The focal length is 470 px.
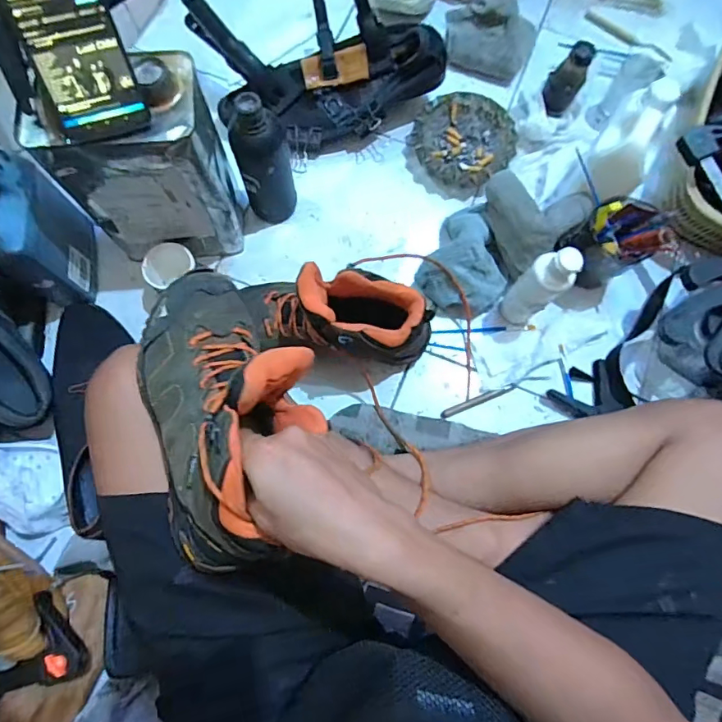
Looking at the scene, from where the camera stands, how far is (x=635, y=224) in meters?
0.578

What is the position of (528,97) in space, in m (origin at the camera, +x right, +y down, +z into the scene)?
(0.247, -0.389, 0.699)

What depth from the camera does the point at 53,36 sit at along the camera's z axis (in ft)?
1.324

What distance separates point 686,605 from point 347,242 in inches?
21.82

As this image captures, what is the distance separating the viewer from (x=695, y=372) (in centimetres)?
61.4

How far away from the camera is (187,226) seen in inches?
23.80

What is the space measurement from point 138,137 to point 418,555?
449 millimetres

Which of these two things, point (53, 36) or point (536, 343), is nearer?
point (53, 36)

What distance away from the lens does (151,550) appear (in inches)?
16.27

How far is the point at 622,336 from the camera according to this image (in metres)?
0.638

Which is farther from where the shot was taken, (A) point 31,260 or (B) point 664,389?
(B) point 664,389

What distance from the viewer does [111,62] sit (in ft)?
1.381

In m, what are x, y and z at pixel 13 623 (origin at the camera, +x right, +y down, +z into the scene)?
(-0.320, 0.241, 0.437)

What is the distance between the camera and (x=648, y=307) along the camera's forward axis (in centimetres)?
65.4

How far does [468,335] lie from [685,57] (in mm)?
571

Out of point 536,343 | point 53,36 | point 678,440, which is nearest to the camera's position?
point 53,36

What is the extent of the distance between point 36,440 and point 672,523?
2.349ft

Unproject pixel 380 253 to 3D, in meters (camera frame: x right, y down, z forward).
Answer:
(0.028, -0.154, 0.678)

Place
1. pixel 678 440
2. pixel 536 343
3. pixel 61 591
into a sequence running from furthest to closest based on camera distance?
1. pixel 536 343
2. pixel 61 591
3. pixel 678 440

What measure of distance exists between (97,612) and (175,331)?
352 mm

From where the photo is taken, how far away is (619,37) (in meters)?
0.761

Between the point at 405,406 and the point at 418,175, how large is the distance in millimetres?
348

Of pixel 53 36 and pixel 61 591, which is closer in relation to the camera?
pixel 53 36
